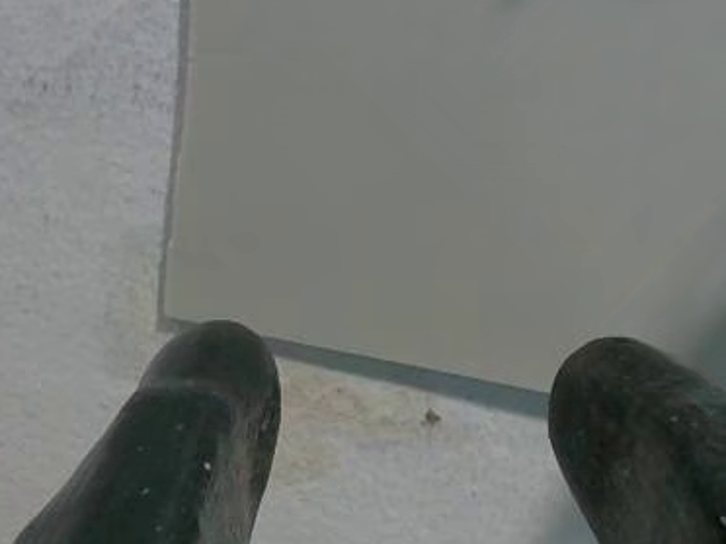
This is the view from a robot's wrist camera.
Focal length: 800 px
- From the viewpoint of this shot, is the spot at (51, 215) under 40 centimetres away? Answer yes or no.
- yes
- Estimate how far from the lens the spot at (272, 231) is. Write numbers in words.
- twenty-three centimetres
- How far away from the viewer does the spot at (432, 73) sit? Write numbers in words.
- twenty-one centimetres
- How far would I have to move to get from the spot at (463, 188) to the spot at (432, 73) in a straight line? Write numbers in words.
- three centimetres
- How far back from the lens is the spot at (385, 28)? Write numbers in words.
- twenty-one centimetres
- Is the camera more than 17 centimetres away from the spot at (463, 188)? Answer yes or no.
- yes
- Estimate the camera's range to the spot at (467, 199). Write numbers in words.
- twenty-two centimetres
